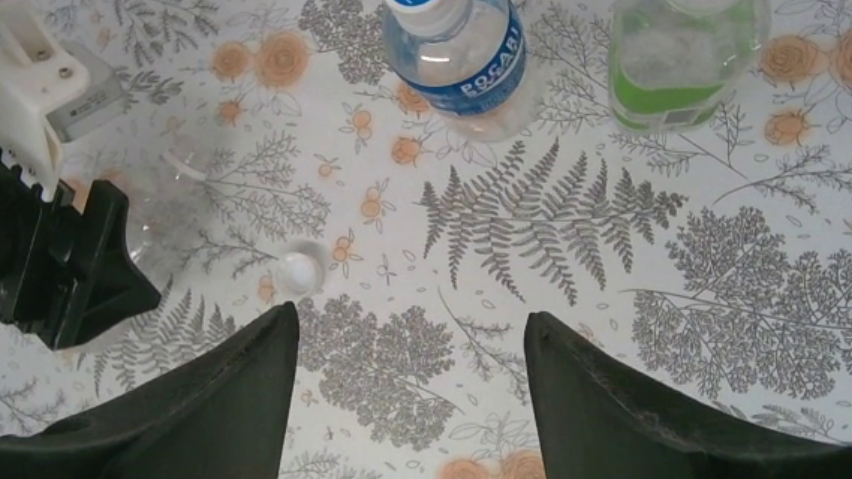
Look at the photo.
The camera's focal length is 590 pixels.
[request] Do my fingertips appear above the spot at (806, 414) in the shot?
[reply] Yes.
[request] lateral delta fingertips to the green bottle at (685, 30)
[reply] About 10.1 cm right, I think.
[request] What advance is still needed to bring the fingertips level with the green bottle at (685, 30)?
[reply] It's 12.1 cm.
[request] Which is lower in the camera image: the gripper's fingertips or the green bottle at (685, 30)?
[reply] In the camera image, the gripper's fingertips appear lower than the green bottle at (685, 30).
